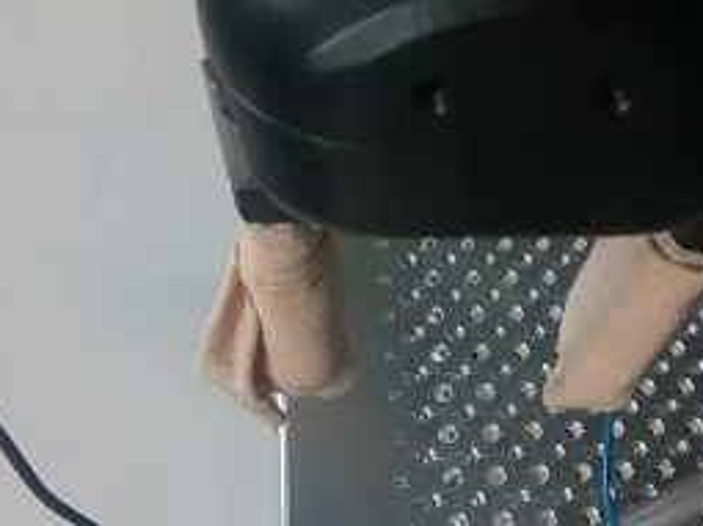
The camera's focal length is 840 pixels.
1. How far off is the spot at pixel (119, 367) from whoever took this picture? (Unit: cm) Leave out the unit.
38.0
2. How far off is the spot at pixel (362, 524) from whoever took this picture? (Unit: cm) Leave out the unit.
35.1
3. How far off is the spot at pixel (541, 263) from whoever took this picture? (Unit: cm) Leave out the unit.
42.1
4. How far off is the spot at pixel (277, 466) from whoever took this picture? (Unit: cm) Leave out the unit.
36.1
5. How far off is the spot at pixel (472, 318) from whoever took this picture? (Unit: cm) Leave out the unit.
40.5
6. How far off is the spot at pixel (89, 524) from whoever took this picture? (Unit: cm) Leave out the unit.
33.5
